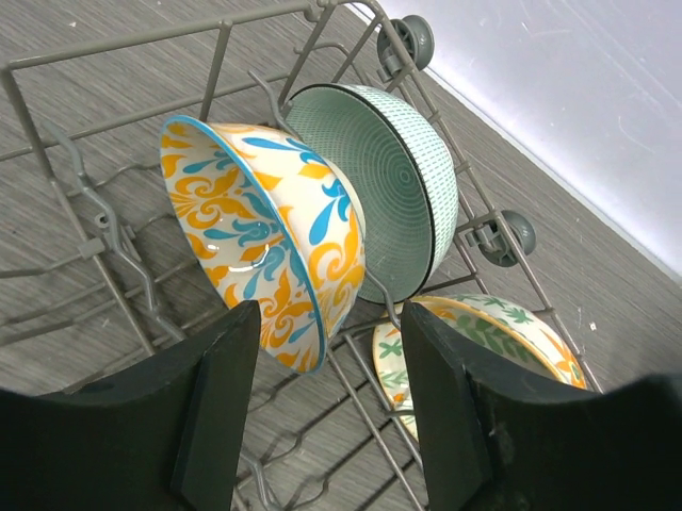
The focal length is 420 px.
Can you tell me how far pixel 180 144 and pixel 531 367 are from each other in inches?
8.12

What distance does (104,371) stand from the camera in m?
0.205

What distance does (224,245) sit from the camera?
8.95 inches

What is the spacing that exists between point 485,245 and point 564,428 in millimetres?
192

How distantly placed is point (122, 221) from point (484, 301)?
0.191 meters

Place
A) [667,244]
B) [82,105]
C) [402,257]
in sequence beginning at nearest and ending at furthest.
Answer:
1. [402,257]
2. [82,105]
3. [667,244]

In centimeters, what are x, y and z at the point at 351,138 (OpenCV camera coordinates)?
(0.7, -5.7, 19.7)

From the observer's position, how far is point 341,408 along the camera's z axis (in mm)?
250

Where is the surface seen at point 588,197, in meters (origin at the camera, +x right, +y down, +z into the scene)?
(0.245, -0.061, 0.402)

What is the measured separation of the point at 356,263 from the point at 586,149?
321 mm

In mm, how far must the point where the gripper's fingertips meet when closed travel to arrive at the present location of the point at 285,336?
66

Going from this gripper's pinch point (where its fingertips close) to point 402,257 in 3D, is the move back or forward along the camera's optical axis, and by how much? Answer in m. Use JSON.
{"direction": "forward", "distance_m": 0.047}

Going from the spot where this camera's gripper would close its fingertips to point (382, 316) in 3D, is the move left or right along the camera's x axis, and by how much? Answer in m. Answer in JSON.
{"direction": "right", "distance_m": 0.027}

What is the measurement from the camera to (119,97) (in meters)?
0.242

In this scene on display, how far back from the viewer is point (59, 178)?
21.9 centimetres

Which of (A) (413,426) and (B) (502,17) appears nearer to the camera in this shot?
(A) (413,426)

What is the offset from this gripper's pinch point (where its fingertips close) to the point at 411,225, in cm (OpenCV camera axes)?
(3.6, -3.3, 3.7)

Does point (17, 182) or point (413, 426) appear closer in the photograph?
point (17, 182)

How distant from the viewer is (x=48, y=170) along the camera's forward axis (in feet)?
0.647

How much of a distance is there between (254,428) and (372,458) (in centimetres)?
7.6

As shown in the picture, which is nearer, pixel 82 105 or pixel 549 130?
pixel 82 105

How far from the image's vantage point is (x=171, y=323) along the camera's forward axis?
8.74 inches

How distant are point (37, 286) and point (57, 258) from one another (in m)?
0.016

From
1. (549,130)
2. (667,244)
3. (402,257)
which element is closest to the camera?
(402,257)

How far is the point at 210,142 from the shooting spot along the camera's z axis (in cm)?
18.0

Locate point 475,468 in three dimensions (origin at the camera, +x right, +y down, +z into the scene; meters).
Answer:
(0.023, 0.035, 0.069)

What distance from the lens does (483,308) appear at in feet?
0.607
